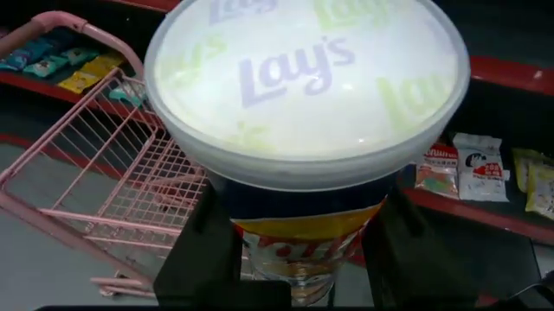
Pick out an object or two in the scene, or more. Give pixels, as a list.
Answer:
- canister (308, 95)

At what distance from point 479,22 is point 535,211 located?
1.836 ft

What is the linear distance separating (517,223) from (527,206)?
6.2 cm

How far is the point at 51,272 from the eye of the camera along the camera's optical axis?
109.2 centimetres

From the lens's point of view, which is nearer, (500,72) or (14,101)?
(500,72)

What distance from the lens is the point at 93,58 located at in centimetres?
108.5

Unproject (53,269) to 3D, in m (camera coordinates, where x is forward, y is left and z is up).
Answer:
(1.096, 0.897, -0.431)

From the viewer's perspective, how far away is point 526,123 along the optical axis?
89.0 cm

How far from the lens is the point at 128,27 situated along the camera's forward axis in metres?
1.047

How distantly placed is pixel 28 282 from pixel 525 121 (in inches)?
72.99

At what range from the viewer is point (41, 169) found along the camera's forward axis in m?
1.384

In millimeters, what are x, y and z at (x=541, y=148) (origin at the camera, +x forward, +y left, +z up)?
(936, -874, 45)

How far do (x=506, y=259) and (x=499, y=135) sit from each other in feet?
1.762

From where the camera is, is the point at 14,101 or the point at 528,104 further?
the point at 14,101

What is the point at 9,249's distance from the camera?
113.1cm

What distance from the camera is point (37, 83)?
3.301ft

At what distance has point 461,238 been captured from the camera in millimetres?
1154

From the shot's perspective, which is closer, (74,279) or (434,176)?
(434,176)
